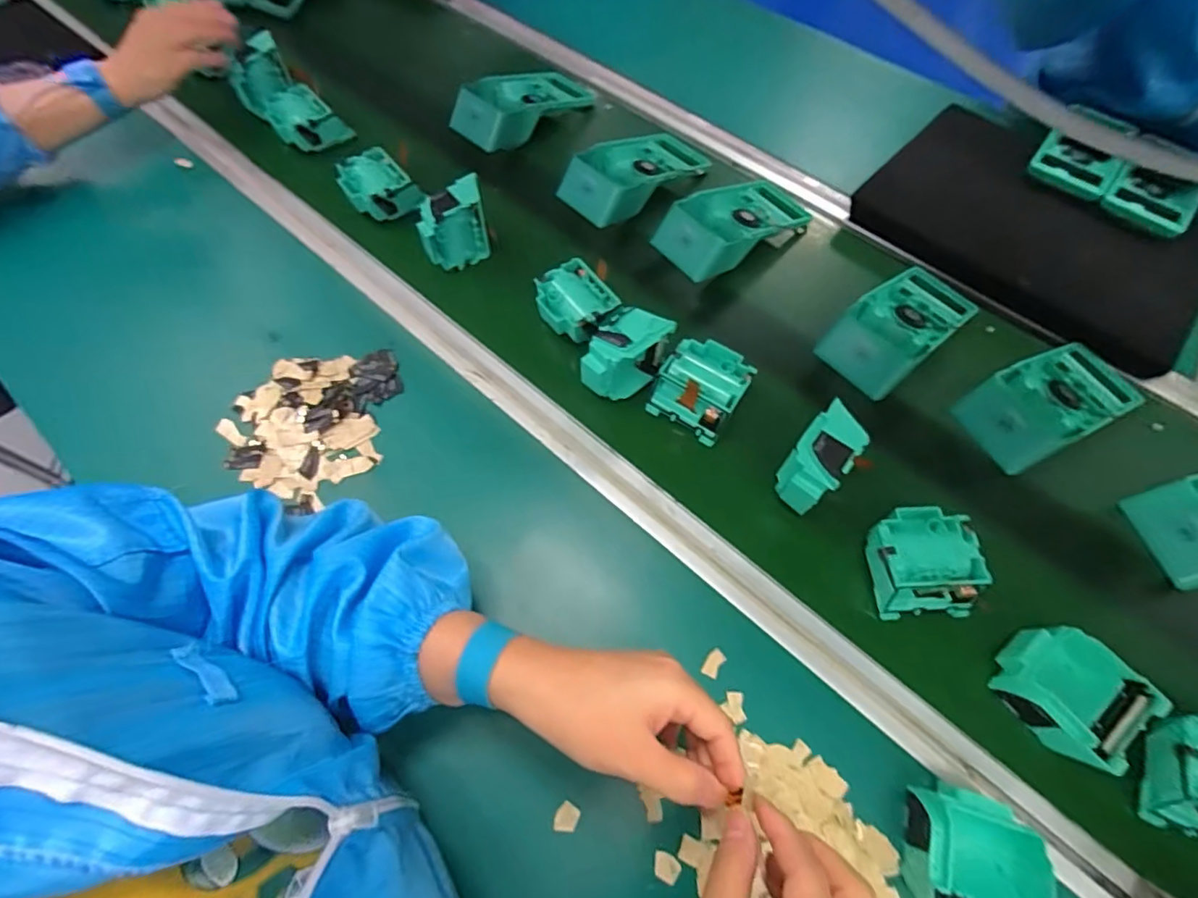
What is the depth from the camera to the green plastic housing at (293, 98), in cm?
66.6
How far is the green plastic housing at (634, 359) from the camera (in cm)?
50.5
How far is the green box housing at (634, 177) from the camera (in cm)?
63.9
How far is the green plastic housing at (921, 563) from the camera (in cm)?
44.4
